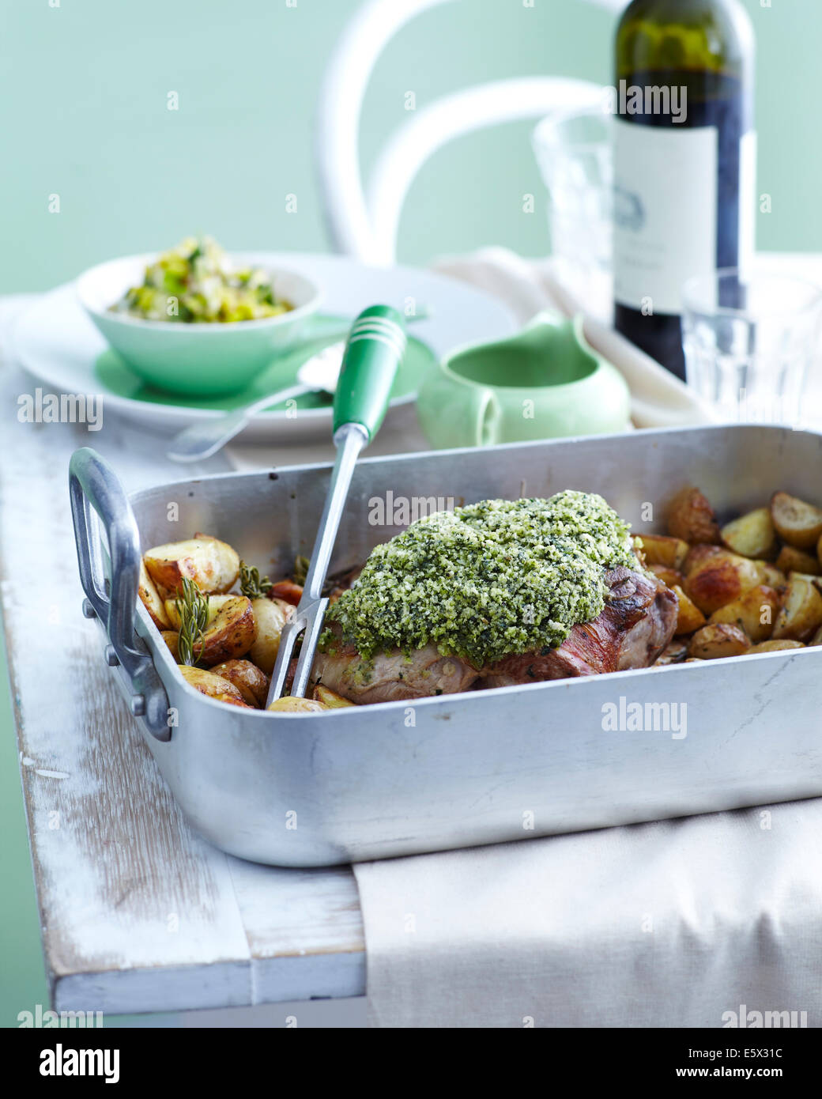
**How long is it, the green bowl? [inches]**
4.8

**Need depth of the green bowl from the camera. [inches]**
41.8

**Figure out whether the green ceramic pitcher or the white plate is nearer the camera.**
green ceramic pitcher

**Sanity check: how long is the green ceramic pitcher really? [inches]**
4.3

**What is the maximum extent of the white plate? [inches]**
11.7

